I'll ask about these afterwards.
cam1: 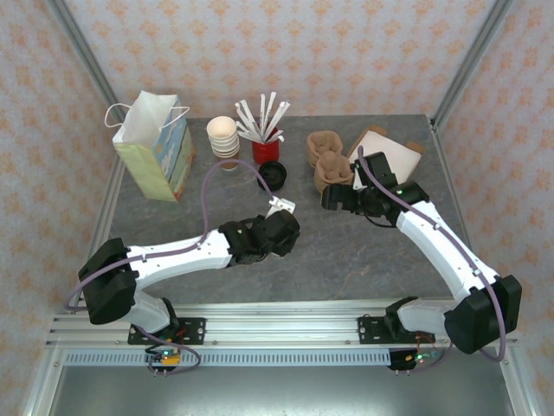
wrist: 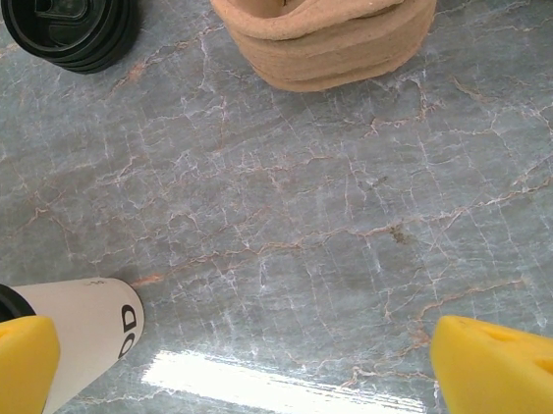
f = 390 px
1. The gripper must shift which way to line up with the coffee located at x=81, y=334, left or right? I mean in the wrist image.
left
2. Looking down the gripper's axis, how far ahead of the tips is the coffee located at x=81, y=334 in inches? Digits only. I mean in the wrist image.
3.8
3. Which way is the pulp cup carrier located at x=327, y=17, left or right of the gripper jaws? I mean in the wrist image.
right
